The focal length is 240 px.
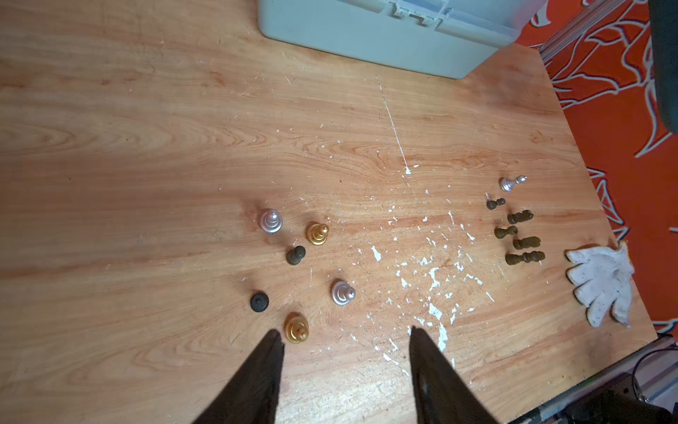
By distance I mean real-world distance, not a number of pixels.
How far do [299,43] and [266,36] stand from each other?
0.158ft

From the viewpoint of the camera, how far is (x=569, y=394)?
0.37 m

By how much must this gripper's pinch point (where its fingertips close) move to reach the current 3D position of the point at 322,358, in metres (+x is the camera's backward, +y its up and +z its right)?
(-0.167, -0.108, -0.022)

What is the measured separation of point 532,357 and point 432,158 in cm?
32.7

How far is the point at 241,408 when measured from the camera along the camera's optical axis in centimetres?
6.1

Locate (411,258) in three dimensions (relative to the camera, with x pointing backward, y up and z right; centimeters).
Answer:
(-33.6, -7.0, 9.7)

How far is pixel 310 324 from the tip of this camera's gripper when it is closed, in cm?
19.2

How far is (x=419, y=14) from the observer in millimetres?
321

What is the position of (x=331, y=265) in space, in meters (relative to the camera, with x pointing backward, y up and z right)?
(-0.295, -0.070, -0.014)

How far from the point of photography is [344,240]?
309 mm

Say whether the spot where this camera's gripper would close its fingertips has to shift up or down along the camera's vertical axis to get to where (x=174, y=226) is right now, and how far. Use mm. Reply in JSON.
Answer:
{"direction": "up", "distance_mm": 30}

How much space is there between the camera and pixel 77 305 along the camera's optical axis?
206 millimetres

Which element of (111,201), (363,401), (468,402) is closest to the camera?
(468,402)

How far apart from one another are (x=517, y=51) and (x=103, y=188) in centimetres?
87.7

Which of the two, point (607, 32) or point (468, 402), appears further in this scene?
point (607, 32)

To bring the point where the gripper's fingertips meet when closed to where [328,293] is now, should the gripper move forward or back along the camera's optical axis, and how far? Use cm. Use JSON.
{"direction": "forward", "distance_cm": 18.9}

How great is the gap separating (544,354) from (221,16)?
68.2 cm

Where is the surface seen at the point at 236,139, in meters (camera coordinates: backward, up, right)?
(-0.296, 0.077, -0.133)

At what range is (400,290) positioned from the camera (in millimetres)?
317

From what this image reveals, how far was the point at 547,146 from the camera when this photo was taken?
548 mm

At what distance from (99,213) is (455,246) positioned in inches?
17.17

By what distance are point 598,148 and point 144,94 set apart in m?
0.95

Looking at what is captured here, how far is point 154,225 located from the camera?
24.1 centimetres

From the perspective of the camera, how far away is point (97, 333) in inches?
8.08

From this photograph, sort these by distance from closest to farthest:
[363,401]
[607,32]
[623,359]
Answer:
[363,401]
[623,359]
[607,32]

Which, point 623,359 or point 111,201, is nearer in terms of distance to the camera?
point 111,201

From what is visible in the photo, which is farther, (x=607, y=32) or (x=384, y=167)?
(x=607, y=32)
